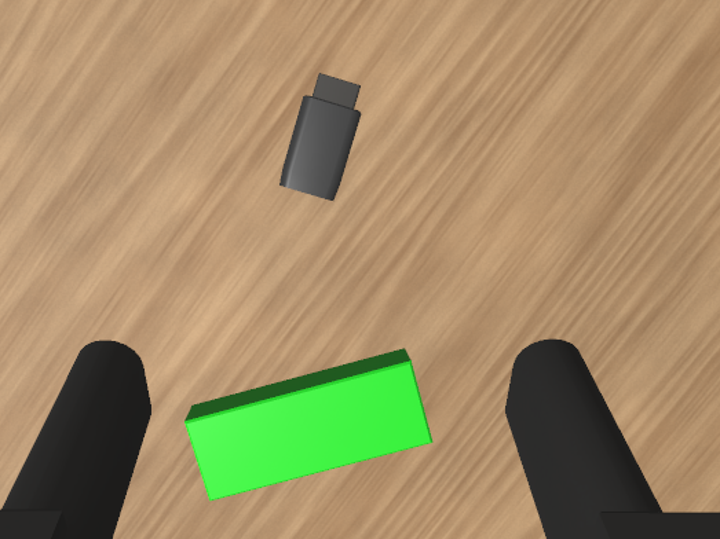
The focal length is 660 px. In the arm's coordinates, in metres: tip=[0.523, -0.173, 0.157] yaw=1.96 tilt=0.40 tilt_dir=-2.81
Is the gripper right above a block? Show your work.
Block: pixel (307, 424)
Going straight down, the gripper lands at: (318, 277)
Gap right in the picture ≈ -0.005 m
Gap up in the picture ≈ -0.051 m
Picture right, in the arm's axes = (cos(yaw), sin(yaw)) = (cos(1.96), sin(1.96)) = (-0.379, 0.925)
Picture up, in the arm's axes = (-sin(yaw), cos(yaw)) = (-0.925, -0.379)
Move = gap right × picture right + gap up × picture up = -0.005 × (-0.379, 0.925) + (-0.051) × (-0.925, -0.379) = (0.049, 0.015) m
New position = tip + move = (0.523, -0.173) + (0.049, 0.015) = (0.572, -0.158) m
Distance to move = √(0.049² + 0.015²) = 0.051 m
Lined up (within 0.02 m)? 0.051 ≥ 0.02, so no
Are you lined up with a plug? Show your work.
Plug: pixel (322, 138)
Going straight down, the gripper lands at: (318, 277)
Gap right in the picture ≈ 0.002 m
Gap up in the picture ≈ 0.052 m
Picture right, in the arm's axes = (cos(yaw), sin(yaw)) = (cos(1.96), sin(1.96)) = (-0.379, 0.925)
Picture up, in the arm's axes = (-sin(yaw), cos(yaw)) = (-0.925, -0.379)
Move = gap right × picture right + gap up × picture up = 0.002 × (-0.379, 0.925) + 0.052 × (-0.925, -0.379) = (-0.049, -0.018) m
New position = tip + move = (0.523, -0.173) + (-0.049, -0.018) = (0.474, -0.191) m
Distance to move = √((-0.049)² + (-0.018)²) = 0.052 m
Lined up (within 0.02 m)? 0.052 ≥ 0.02, so no
